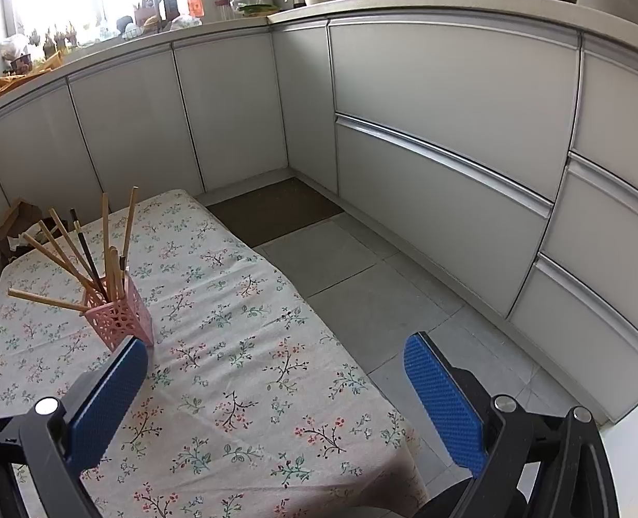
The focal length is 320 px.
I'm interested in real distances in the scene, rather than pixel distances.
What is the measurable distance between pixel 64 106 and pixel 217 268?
90.5 centimetres

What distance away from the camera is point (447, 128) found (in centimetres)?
64.4

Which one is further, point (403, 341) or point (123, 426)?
point (403, 341)

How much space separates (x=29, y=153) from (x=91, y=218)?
380mm

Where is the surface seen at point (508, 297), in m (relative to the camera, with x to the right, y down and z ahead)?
(0.460, 0.094, 0.669)

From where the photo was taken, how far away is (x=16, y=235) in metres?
0.693

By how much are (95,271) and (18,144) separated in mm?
913

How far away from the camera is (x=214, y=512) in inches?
9.33

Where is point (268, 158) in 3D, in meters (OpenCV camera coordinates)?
(-0.217, -0.448, 1.359)

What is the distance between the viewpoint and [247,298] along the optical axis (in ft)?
1.584

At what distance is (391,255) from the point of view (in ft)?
3.433

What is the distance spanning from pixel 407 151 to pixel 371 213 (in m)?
0.297

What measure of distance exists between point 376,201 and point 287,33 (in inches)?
27.72

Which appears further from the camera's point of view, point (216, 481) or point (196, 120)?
point (196, 120)

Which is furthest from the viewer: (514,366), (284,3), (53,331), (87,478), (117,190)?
(284,3)

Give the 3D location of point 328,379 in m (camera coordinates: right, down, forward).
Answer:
(0.014, 0.146, 0.369)

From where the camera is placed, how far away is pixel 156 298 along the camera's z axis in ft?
1.613

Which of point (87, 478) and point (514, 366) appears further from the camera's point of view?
point (514, 366)

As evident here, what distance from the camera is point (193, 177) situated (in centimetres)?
120.3

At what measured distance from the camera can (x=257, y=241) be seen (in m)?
1.139

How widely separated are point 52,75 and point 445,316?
1.478m

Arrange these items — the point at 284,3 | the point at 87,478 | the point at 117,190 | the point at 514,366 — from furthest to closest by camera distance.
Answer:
the point at 284,3 → the point at 117,190 → the point at 514,366 → the point at 87,478

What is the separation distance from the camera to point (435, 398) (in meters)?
0.087
